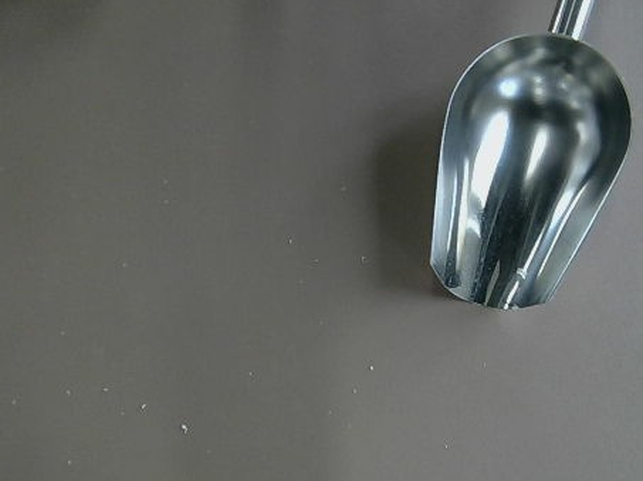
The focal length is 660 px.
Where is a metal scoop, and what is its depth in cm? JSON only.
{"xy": [537, 122], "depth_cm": 36.2}
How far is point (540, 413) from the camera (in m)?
0.373
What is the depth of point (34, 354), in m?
0.383
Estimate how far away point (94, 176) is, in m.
0.389
